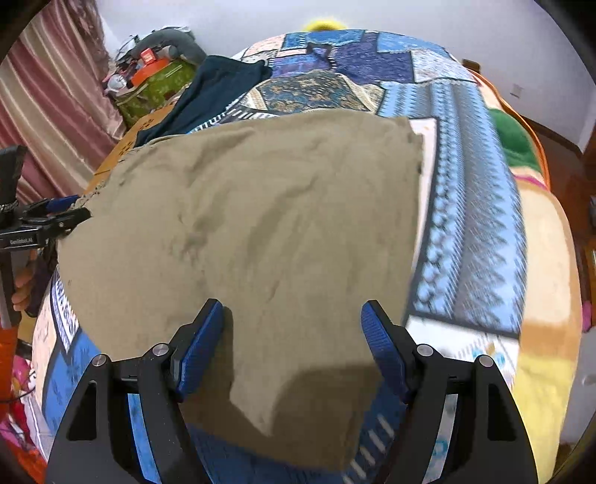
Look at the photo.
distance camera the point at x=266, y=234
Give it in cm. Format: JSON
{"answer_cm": 15.2}
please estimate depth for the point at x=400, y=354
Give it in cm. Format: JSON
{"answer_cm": 7.0}
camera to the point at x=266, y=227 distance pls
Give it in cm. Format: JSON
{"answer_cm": 15.4}
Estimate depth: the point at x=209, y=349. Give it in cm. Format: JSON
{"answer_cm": 9.0}
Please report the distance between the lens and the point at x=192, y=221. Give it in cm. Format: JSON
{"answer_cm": 15.8}
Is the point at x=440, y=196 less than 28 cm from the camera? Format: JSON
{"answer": true}
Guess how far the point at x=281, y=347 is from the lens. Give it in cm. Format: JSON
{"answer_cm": 11.4}
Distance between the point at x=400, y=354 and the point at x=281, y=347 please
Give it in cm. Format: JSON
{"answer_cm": 6.5}
